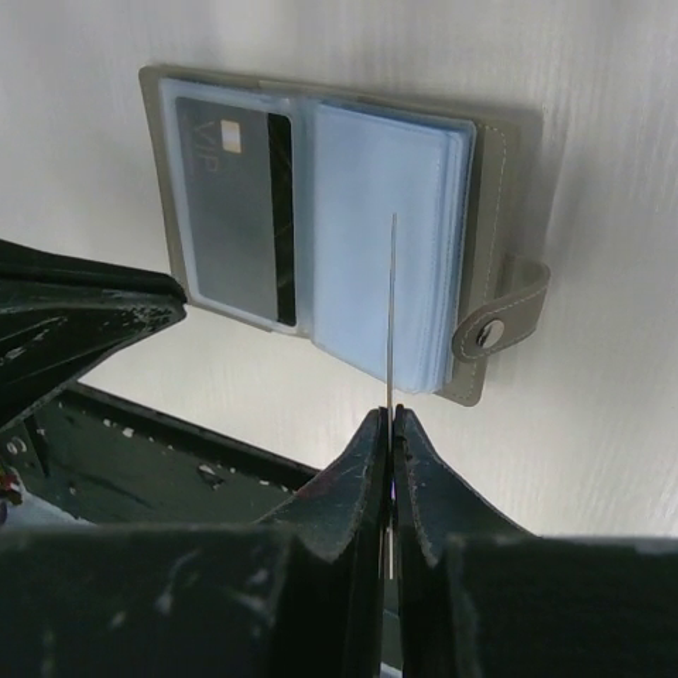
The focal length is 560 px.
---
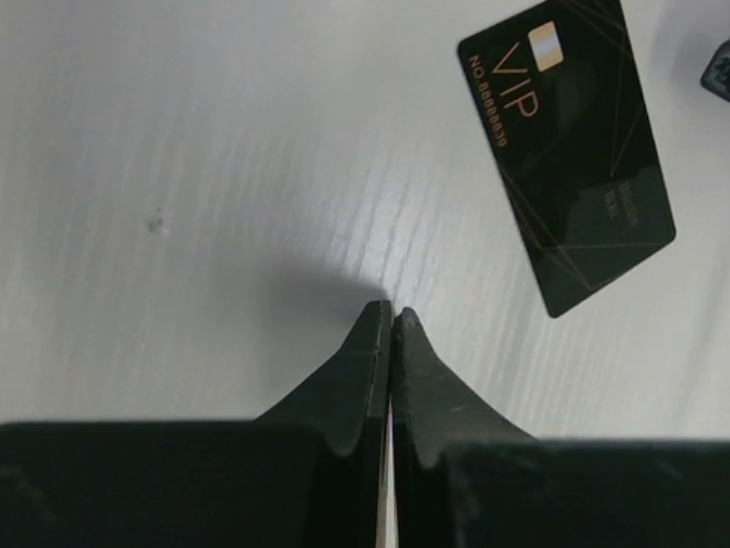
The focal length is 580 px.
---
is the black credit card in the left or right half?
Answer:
Right
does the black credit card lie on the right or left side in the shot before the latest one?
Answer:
Left
